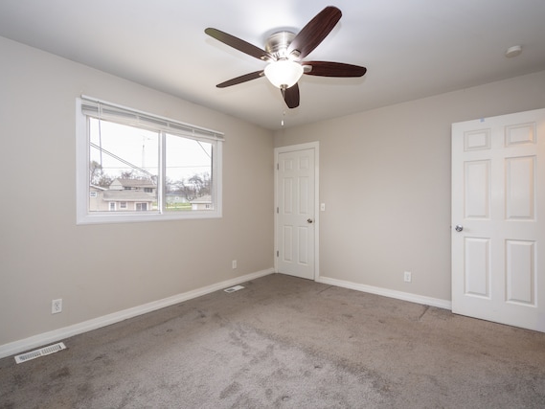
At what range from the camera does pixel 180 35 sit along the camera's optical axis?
2.06 metres

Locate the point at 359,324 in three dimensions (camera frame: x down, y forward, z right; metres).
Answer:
(1.19, 2.68, 0.86)

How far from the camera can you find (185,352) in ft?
7.09

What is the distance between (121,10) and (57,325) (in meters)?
2.56

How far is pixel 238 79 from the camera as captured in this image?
2.09 m

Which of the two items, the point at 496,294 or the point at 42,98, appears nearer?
the point at 42,98

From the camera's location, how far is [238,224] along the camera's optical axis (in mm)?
4032

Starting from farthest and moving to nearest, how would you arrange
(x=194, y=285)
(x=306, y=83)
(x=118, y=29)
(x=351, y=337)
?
(x=194, y=285) → (x=306, y=83) → (x=351, y=337) → (x=118, y=29)

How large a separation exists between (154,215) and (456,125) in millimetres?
3453

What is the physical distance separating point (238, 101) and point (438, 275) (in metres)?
3.15

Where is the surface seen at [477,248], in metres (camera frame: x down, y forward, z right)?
(0.46, 2.81, 2.12)

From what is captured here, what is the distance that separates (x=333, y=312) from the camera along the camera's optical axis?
117 inches

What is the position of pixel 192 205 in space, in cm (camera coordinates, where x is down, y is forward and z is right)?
(1, 348, -104)

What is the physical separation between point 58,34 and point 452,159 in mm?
3789

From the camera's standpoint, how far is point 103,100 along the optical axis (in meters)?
2.62

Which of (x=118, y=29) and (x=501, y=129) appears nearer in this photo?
(x=118, y=29)

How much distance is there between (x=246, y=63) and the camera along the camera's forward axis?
2458mm

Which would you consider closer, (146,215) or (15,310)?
(15,310)

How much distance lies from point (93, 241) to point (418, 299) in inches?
142

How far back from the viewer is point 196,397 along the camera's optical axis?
1.67 m

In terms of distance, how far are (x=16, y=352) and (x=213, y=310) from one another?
1.61 m

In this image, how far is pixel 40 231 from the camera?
2260 millimetres

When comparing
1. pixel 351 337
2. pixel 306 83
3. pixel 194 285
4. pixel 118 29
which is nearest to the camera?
pixel 118 29
